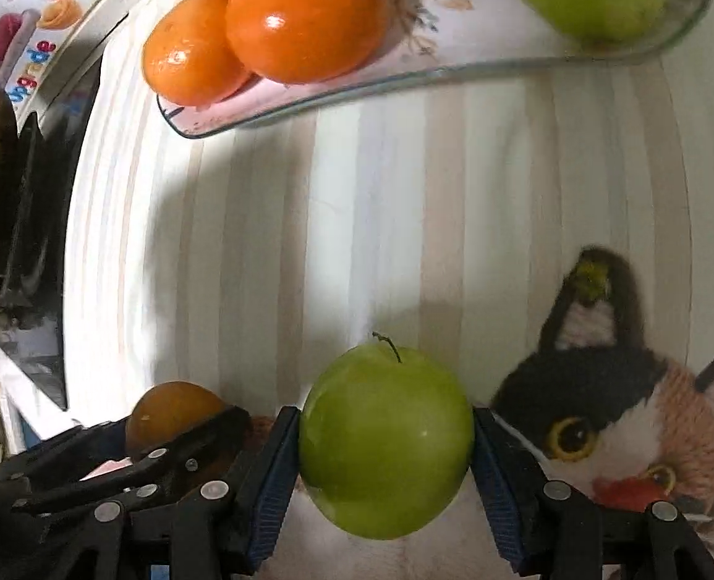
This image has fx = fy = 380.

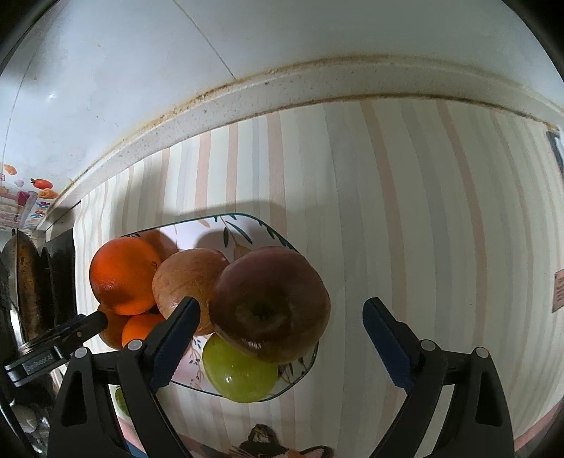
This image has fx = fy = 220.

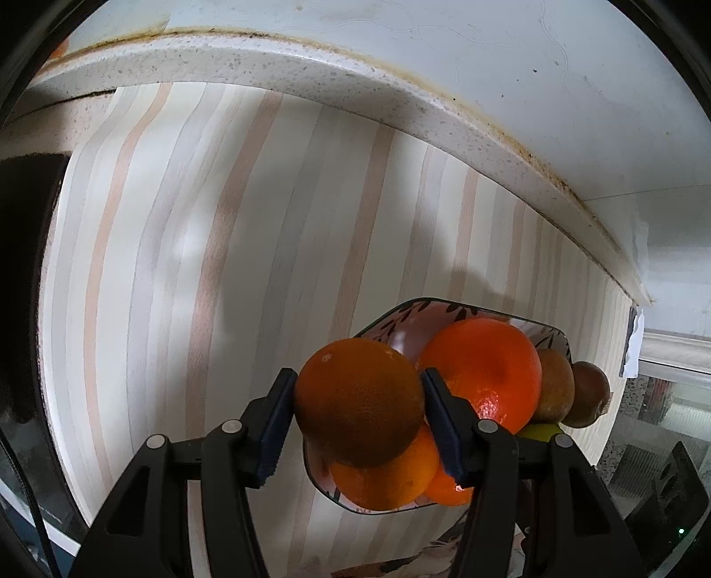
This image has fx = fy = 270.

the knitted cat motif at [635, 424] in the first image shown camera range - 100 mm
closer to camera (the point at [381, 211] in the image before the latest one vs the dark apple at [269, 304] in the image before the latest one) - the dark apple at [269, 304] in the image before the latest one
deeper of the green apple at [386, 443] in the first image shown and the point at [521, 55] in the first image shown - the point at [521, 55] in the first image shown
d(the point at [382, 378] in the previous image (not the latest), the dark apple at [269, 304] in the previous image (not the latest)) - 138 mm
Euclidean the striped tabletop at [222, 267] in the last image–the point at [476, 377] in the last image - 145 mm
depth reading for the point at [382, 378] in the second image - 141 mm
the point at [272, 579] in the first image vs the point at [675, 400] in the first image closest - the point at [675, 400] in the first image
